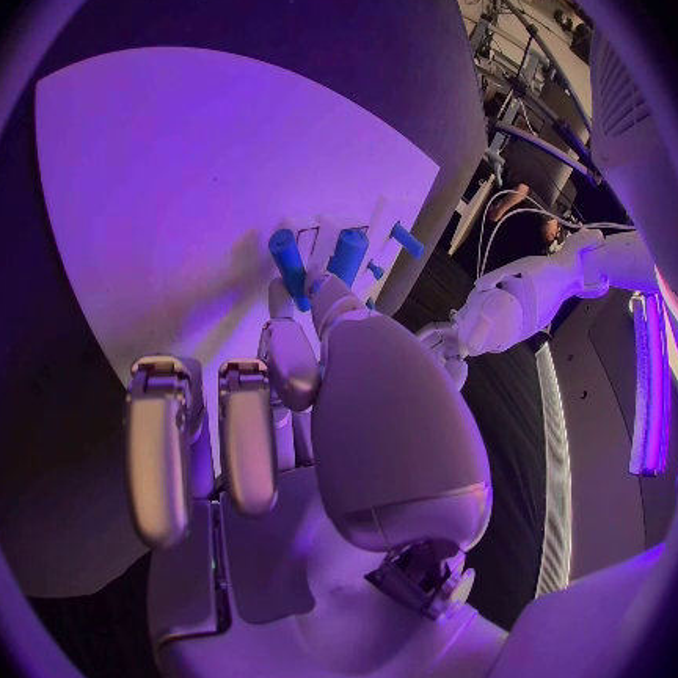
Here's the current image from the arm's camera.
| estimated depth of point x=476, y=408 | 53.0 inches |
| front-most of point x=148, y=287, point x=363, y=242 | point x=148, y=287 |
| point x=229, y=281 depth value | 4.3 inches |
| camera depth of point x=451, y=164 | 11.8 inches |
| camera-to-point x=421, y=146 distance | 7.4 inches |
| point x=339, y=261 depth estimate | 5.8 inches |
